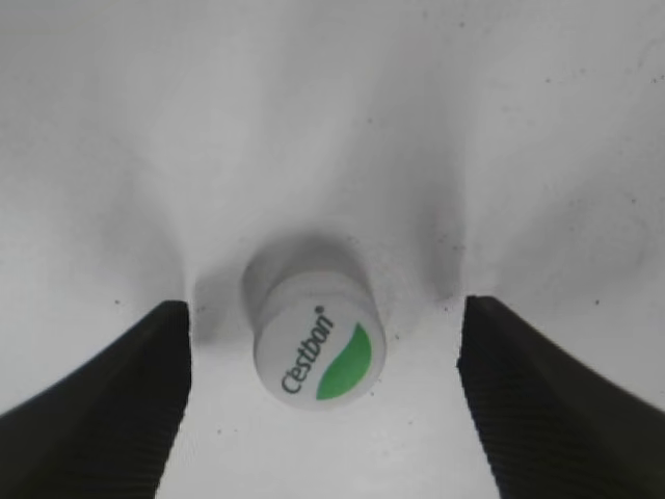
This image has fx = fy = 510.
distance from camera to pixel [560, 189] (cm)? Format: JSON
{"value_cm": 11.6}
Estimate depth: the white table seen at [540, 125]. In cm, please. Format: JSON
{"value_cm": 11.1}
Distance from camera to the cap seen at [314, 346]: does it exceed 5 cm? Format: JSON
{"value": true}
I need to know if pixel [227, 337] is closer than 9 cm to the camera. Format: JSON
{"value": false}
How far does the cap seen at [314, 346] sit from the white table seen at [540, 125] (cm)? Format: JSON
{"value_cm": 6.9}
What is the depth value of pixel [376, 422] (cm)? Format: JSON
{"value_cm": 13.6}
